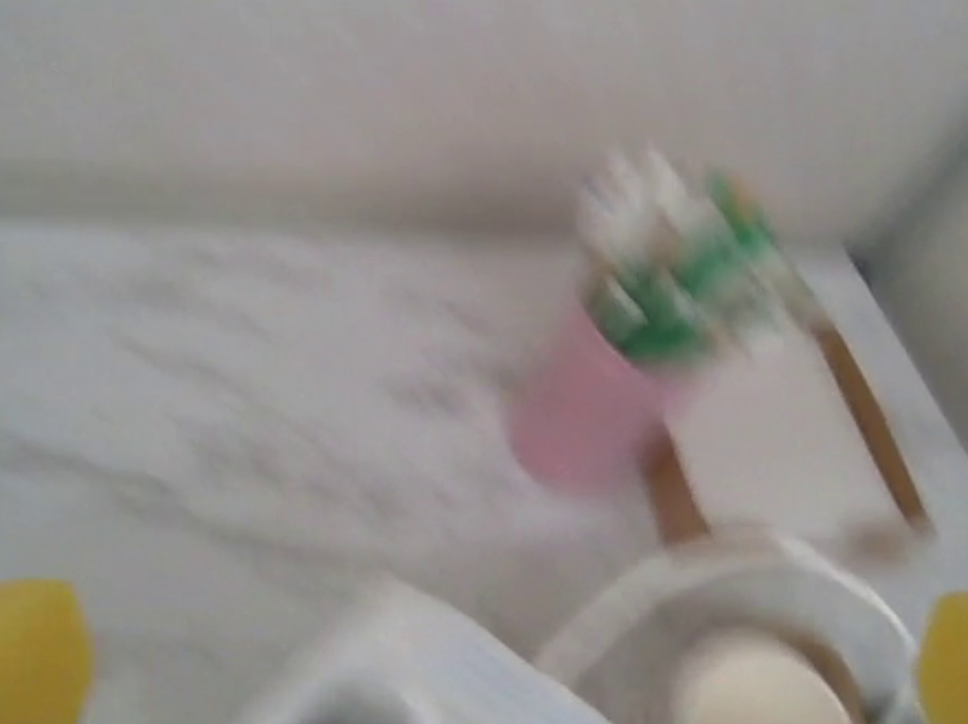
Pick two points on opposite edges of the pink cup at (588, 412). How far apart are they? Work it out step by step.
Actual span ≈ 9.2 cm
Edges: (532, 378), (644, 446)
Span in the image = √((644 - 532)² + (446 - 378)²) = 131 px
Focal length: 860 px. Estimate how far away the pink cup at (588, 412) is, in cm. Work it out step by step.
Distance from the camera = focal length × actual span / span in the image = 860 × 9.2 / 131 = 60.4 cm
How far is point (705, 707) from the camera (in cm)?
37.3
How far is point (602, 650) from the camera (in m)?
0.575
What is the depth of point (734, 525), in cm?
61.2
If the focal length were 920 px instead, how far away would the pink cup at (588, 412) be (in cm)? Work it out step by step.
Distance from the camera = focal length × actual span / span in the image = 920 × 9.2 / 131 = 64.6 cm
